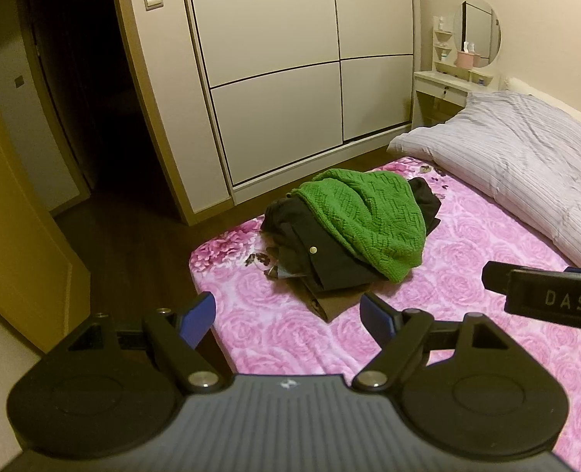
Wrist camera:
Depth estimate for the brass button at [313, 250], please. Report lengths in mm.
624 mm

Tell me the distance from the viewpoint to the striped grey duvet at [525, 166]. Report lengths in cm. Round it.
76 cm

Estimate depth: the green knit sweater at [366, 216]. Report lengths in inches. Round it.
26 in

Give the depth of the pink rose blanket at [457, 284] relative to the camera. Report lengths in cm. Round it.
63 cm

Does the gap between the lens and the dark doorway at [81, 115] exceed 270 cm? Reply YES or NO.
NO

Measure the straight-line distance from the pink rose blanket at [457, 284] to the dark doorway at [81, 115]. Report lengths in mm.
2684 mm

